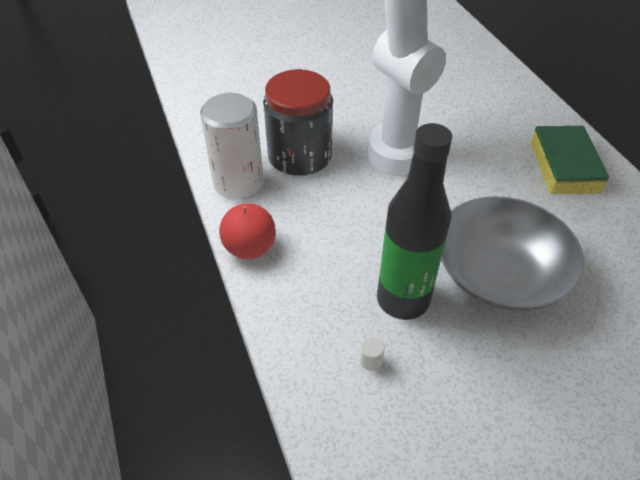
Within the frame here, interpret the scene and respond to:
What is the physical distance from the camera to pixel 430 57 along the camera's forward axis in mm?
668

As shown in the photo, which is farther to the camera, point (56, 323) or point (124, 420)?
point (124, 420)

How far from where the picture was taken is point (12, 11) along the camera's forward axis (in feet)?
9.551

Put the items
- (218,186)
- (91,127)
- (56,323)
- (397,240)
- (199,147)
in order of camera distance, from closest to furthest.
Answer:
(397,240) < (218,186) < (199,147) < (56,323) < (91,127)

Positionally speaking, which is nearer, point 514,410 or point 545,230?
point 514,410

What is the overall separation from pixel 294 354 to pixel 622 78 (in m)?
2.488

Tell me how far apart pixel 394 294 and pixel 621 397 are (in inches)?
9.56

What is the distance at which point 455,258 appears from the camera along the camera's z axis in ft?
2.245

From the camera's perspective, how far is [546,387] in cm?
59.3

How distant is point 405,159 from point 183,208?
4.615 ft

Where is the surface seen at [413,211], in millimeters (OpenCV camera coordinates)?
(83, -25, 530)

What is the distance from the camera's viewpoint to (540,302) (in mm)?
635

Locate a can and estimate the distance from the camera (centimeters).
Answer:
(233, 144), 68.9 centimeters

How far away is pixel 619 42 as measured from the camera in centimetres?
274.3

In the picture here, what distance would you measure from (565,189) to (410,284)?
0.981 feet

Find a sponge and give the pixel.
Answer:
(568,160)

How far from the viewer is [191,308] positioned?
177.9 centimetres

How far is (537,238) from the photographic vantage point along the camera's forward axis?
0.696m

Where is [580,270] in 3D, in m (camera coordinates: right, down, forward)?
(0.276, 0.032, 0.631)
